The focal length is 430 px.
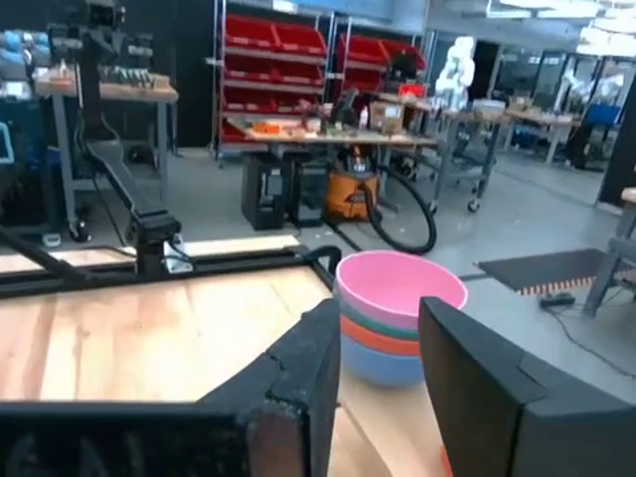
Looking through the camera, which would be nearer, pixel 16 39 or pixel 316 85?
pixel 16 39

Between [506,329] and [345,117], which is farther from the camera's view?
[345,117]

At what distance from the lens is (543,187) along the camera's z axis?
5.39 m

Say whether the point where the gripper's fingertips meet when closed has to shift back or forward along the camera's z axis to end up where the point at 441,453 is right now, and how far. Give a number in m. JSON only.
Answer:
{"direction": "forward", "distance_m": 0.313}

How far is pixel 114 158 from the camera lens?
977mm

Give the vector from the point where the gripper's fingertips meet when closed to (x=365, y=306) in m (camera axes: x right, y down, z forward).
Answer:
(0.033, 0.049, 0.322)

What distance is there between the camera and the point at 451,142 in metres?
4.03

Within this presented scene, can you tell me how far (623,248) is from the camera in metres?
2.50

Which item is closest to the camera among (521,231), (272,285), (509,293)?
(272,285)

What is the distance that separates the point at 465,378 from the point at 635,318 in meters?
3.33

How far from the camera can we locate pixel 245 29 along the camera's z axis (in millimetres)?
4495

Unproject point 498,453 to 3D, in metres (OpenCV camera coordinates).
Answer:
(0.028, 0.033, 0.063)

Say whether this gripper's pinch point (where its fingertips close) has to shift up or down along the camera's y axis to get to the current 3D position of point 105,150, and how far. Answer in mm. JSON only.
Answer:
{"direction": "up", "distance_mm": 218}

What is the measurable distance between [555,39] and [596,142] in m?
1.50

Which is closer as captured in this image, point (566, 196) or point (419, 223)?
point (419, 223)

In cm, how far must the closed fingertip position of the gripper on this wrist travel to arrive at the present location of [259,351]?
68.4

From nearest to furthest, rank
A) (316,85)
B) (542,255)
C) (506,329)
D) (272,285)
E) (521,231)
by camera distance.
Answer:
(272,285) → (506,329) → (542,255) → (521,231) → (316,85)

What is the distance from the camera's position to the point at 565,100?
5474 mm

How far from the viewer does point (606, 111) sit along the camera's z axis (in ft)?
17.43

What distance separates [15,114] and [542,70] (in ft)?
18.79

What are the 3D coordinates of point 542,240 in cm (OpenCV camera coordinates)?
(202.2, 1.9, 376.1)

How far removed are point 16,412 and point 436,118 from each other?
4.17 metres

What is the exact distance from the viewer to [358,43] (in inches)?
197.10

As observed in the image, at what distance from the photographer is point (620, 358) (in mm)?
2263

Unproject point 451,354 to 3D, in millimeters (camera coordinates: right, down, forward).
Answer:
(25, 22, 80)

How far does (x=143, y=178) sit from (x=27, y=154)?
698 mm

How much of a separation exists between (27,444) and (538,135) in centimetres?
715.2
